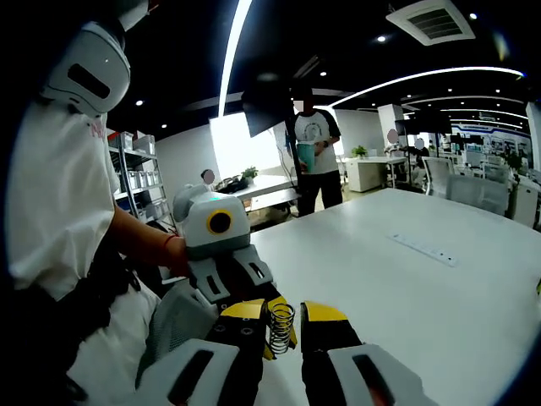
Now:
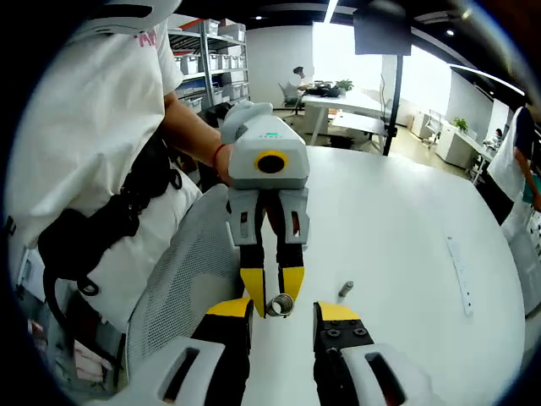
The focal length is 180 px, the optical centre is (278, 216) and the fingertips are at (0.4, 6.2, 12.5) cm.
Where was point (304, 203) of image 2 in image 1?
[256, 254]
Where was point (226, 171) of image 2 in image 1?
[182, 250]
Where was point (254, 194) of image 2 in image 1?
[211, 261]
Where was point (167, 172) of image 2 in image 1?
[125, 272]
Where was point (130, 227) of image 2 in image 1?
[103, 317]
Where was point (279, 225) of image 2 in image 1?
[243, 278]
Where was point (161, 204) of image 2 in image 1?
[127, 302]
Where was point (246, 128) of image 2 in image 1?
[192, 202]
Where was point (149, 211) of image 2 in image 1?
[117, 306]
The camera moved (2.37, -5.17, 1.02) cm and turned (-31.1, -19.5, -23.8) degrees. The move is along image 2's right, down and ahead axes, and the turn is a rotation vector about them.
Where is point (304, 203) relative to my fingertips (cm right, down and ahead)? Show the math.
Same point in image 1: (256, 254)
Lens distortion: small
With the camera's turn undone = (256, 254) rotated by (31.1, 19.5, 23.8) degrees = (325, 156)
Shift in y = 156 - 203 = -47 px
Pixels from centre = 156 - 216 = -60 px
Depth = (focal length · move down - pixels from centre · move ahead) / shift = (180 · (-5.17) - (-60) · 1.02) / (-47) = (-930.6 - (-61.2)) / (-47) = -869.4 / (-47) = 18.5 cm
Right of the camera = (x - centre x) · depth / focal length = (304 - 278) · 18.5 / 180 = 2.7 cm
Down from the camera = (y - centre y) · depth / focal length = (203 - 216) · 18.5 / 180 = -1.3 cm
Offset = (right, down, depth) - fingertips = (2.7, -1.3, 18.5) - (0.4, 6.2, 12.5) = (2.3, -7.5, 6.0) cm
Between the fingers? no
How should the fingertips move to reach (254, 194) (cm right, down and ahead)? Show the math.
Same point in image 1: (211, 261)
Lens distortion: small
With the camera's turn undone = (211, 261) rotated by (31.1, 19.5, 23.8) degrees = (282, 145)
Shift in y = 145 - 194 = -49 px
Pixels from centre = 145 - 216 = -71 px
Depth = (focal length · move down - pixels from centre · move ahead) / shift = (180 · (-5.17) - (-71) · 1.02) / (-49) = (-930.6 - (-72.42)) / (-49) = -858.18 / (-49) = 17.5 cm
Right of the camera = (x - centre x) · depth / focal length = (254 - 278) · 17.5 / 180 = -2.3 cm
Down from the camera = (y - centre y) · depth / focal length = (194 - 216) · 17.5 / 180 = -2.1 cm
Offset = (right, down, depth) - fingertips = (-2.3, -2.1, 17.5) - (0.4, 6.2, 12.5) = (-2.7, -8.3, 5.0) cm
Between the fingers? no
